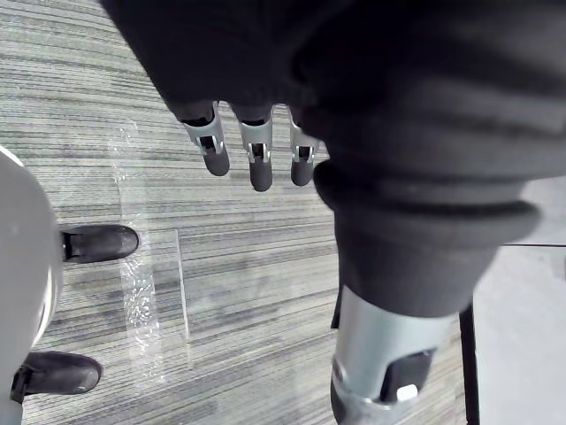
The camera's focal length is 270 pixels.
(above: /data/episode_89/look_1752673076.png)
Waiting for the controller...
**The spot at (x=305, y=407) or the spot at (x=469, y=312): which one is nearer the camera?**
the spot at (x=305, y=407)

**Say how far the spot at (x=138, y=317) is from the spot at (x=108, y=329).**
5 cm

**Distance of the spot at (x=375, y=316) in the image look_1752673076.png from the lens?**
6 cm

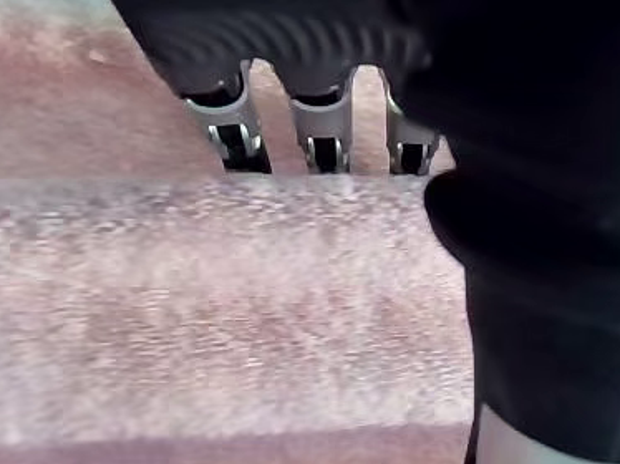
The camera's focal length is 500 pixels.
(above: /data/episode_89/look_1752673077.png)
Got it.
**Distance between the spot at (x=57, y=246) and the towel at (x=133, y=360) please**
3 cm

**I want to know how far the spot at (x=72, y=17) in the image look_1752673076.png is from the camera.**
48 cm

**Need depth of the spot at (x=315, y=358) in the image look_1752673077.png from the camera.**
13 cm

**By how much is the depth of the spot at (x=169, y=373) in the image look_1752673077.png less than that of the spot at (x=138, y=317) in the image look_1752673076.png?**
40 cm

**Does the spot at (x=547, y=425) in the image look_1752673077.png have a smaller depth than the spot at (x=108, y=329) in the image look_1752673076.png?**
yes

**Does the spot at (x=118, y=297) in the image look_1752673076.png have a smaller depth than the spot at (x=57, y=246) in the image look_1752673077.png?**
no

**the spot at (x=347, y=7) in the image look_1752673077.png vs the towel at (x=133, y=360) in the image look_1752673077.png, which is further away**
the towel at (x=133, y=360) in the image look_1752673077.png

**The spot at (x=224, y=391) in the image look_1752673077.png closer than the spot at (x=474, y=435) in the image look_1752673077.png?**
no

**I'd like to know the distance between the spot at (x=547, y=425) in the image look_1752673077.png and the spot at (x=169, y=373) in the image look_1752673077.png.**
10 cm

